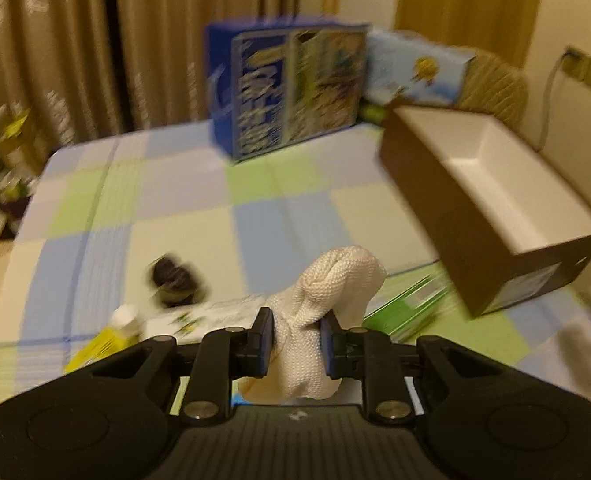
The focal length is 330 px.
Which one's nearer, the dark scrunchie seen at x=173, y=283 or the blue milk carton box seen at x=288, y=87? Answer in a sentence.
Of the dark scrunchie seen at x=173, y=283 and the blue milk carton box seen at x=288, y=87, the camera is closer to the dark scrunchie.
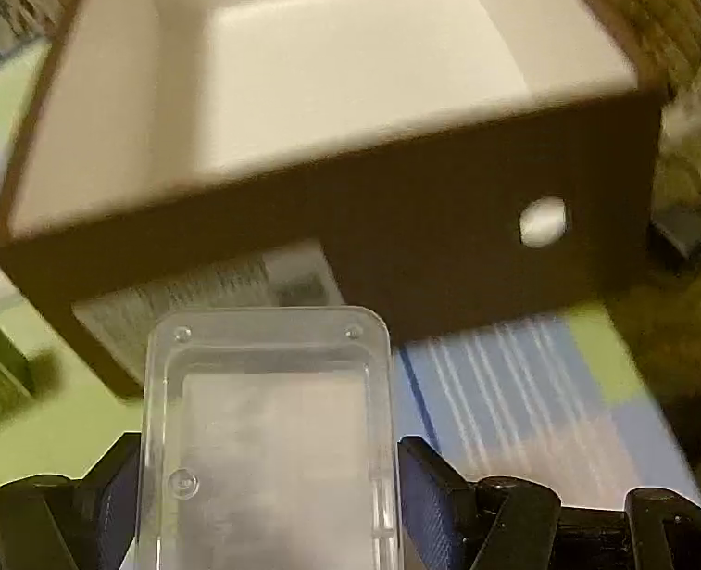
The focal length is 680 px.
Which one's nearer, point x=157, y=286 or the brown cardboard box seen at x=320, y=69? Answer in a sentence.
Of point x=157, y=286 and the brown cardboard box seen at x=320, y=69, the camera is closer to point x=157, y=286.
